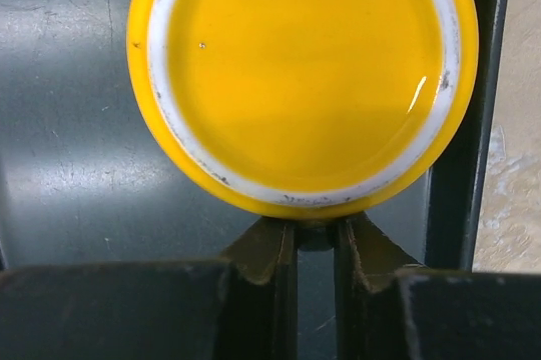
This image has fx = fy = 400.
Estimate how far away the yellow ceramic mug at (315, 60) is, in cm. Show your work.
True size ≈ 8.0 cm
Endpoints: (128, 60), (476, 60)
Apparent size = 476 - 128 = 348 px
Distance from the camera = focal length · true size / apparent size = 400 · 8.0 / 348 = 9.2 cm
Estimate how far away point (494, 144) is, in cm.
18.8
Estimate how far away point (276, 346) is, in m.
0.064
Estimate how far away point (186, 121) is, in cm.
9.1
